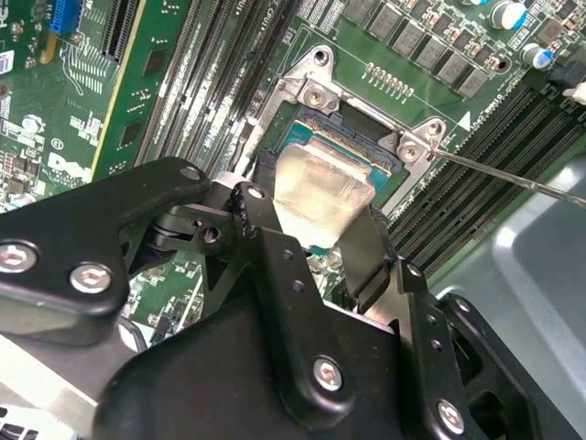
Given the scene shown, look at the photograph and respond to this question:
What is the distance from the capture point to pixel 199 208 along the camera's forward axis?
102 millimetres

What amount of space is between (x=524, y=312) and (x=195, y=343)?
0.483 ft

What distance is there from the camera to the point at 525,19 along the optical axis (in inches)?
5.02

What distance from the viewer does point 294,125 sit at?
134 millimetres

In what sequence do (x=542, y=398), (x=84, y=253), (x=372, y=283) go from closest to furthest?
(x=84, y=253) < (x=542, y=398) < (x=372, y=283)

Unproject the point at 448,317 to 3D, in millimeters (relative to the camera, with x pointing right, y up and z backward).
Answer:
(47, -30, -109)

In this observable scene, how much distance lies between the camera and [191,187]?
10.0cm

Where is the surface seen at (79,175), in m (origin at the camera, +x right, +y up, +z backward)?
(-0.099, 0.020, -0.168)

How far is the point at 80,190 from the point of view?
7.7cm

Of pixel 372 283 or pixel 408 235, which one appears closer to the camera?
pixel 372 283

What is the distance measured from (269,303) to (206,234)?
0.040m

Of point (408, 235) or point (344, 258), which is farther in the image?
point (408, 235)

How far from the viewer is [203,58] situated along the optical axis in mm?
136

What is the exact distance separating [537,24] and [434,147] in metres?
0.054

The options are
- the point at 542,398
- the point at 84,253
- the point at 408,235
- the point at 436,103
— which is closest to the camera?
the point at 84,253

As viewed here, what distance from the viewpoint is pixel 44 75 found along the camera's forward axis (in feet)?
0.467

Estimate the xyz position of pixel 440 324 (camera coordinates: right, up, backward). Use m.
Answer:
(0.039, -0.028, -0.094)

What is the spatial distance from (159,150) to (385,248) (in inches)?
4.05

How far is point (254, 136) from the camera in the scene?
0.154 m

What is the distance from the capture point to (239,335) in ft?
0.224

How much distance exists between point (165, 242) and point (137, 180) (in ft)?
0.060

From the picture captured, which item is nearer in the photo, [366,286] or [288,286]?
[288,286]

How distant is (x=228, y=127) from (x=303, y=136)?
0.035 m
